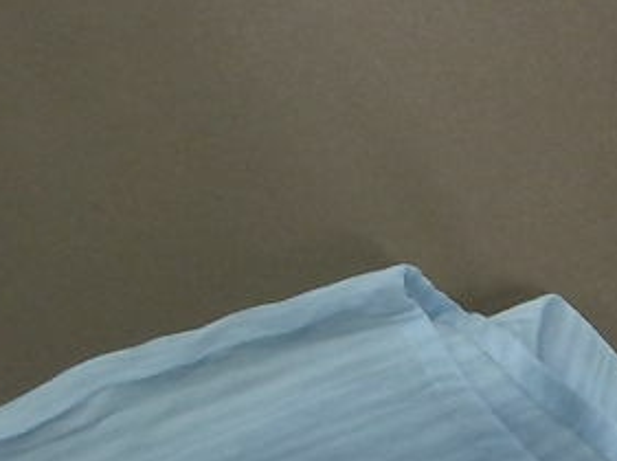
Operator: Depth estimate for point 58,194, please. In m, please.
Robot: 0.247 m
Operator: How far away does point 607,77 sit from the point where this was shot (m)?
Robot: 0.239 m
Operator: For this image, determine the depth of point 352,62. In m, please.
Robot: 0.246 m
Operator: How far is point 326,334 from me, looking through this camera (m)?
Robot: 0.235 m
Operator: Depth estimate for point 576,268, please. In m, please.
Robot: 0.234 m
Operator: How far off is point 58,194 from point 607,77 (m)?
Robot: 0.135 m
Operator: If I'm looking through this camera, how far away is point 394,119 (m)?
Robot: 0.243 m
Operator: camera to point 323,407 distance pls
In m, please.
Robot: 0.233 m
